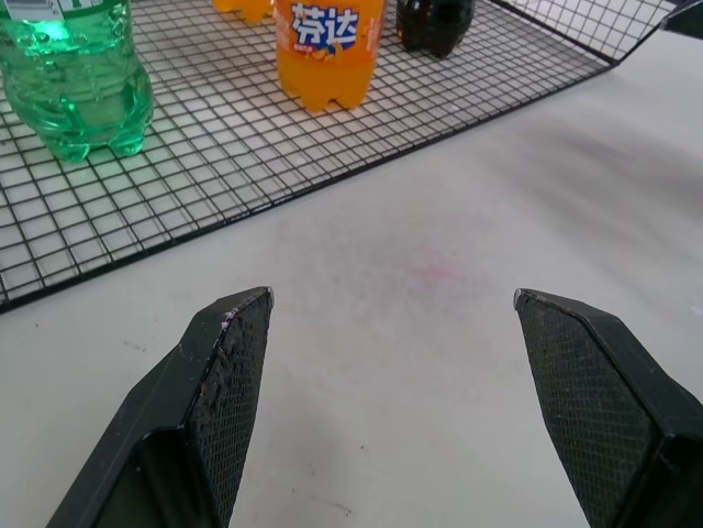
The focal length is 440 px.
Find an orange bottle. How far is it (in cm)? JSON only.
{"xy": [325, 37], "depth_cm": 24.0}
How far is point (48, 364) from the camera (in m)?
0.153
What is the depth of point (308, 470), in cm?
14.1
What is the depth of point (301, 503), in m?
0.135
